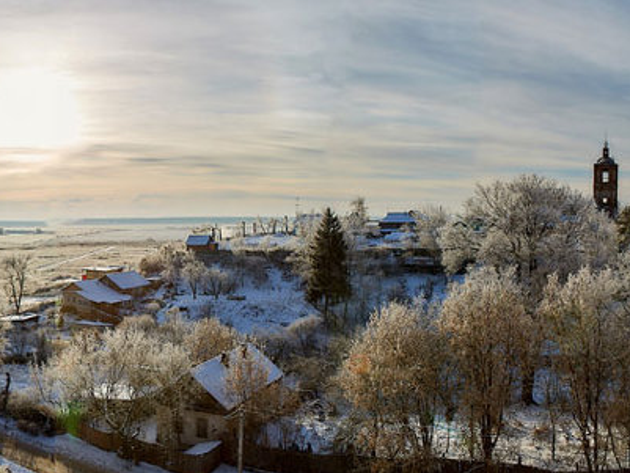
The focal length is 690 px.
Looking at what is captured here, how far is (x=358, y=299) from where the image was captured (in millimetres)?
51697

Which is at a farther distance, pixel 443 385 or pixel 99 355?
pixel 99 355

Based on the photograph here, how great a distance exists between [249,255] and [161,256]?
25.7 feet

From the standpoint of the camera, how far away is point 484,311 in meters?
23.4

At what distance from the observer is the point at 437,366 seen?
23903mm

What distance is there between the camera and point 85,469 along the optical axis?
91.7 ft

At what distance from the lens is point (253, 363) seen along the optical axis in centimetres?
2895

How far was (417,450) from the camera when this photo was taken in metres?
23.1

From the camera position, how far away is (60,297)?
52.7 metres

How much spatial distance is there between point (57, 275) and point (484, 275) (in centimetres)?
3147

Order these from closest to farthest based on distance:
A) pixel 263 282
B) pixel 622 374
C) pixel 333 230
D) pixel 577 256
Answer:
pixel 622 374 → pixel 577 256 → pixel 333 230 → pixel 263 282

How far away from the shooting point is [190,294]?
60.0 metres

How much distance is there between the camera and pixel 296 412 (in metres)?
29.9

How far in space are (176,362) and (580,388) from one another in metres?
15.5

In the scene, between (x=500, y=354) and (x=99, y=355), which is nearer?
(x=500, y=354)

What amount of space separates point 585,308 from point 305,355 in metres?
22.1

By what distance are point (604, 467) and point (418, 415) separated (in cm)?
655

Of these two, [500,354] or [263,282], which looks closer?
[500,354]

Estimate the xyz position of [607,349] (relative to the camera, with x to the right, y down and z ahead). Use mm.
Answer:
(9915, 3897, 21659)

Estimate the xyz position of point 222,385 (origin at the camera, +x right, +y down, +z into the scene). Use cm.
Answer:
(-310, 590, 2911)

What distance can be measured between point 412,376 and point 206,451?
8.37m

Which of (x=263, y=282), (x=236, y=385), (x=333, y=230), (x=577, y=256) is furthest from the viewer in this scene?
(x=263, y=282)

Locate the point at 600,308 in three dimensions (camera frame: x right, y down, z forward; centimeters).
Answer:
(985, 254, 2205)
